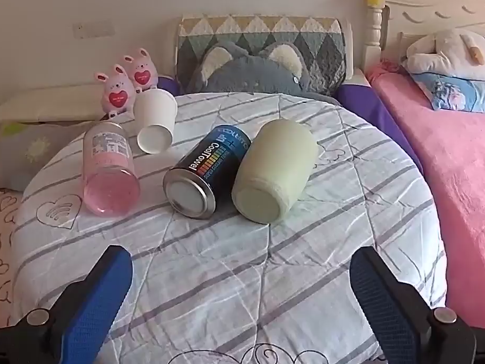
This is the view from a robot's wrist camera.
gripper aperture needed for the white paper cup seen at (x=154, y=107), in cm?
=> 5.8 cm
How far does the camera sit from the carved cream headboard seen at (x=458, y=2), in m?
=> 1.059 m
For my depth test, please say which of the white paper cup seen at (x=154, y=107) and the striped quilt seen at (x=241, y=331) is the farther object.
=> the white paper cup
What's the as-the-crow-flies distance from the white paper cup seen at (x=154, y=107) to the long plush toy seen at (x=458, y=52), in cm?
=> 114.5 cm
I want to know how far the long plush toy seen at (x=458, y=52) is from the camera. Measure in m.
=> 0.985 m
